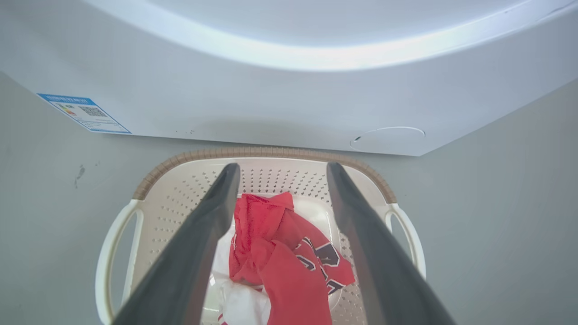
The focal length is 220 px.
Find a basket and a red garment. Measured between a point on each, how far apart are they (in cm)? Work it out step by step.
Basket: at (280, 169), depth ≈ 31.1 cm
Red garment: at (280, 244), depth ≈ 29.7 cm
Gap in the image plane ≈ 9.9 cm
Depth gap = 31.1 - 29.7 = 1.4 cm
Total distance = sqrt(gap in the image plane^2 + depth gap^2) = sqrt(9.9^2 + 1.4^2) = 10.0 cm
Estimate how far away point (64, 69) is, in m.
0.23
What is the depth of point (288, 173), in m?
0.32
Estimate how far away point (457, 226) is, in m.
0.44
